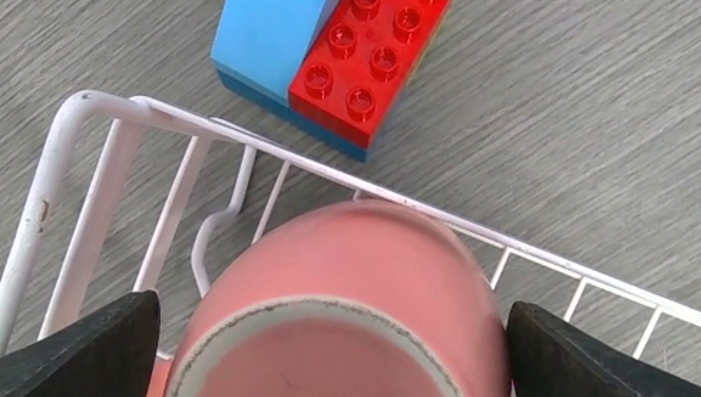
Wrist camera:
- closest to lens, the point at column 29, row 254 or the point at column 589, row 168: point at column 29, row 254
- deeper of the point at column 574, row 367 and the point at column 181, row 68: point at column 181, row 68
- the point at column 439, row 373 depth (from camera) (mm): 98
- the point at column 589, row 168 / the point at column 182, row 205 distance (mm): 153
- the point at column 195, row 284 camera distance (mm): 258
